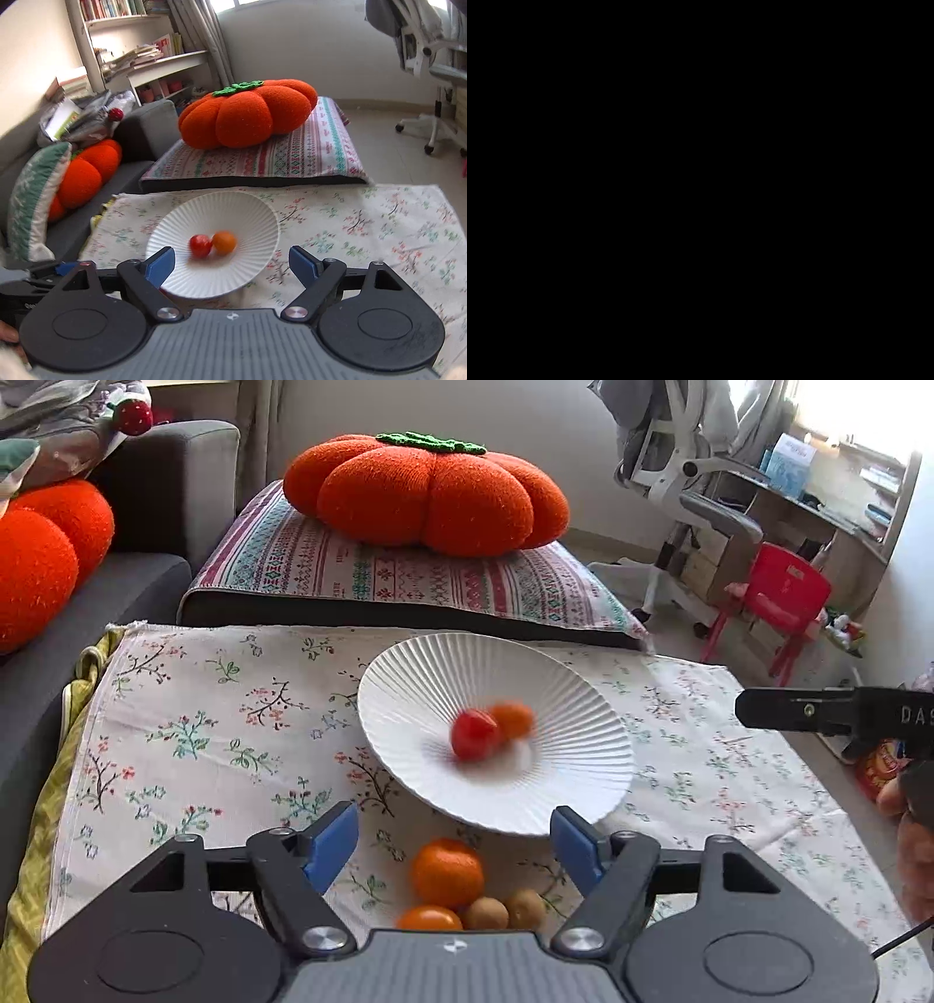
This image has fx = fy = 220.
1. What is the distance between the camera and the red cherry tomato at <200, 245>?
321mm.
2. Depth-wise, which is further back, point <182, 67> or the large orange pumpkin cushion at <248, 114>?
Point <182, 67>.
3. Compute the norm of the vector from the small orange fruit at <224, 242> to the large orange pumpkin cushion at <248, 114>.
247mm.
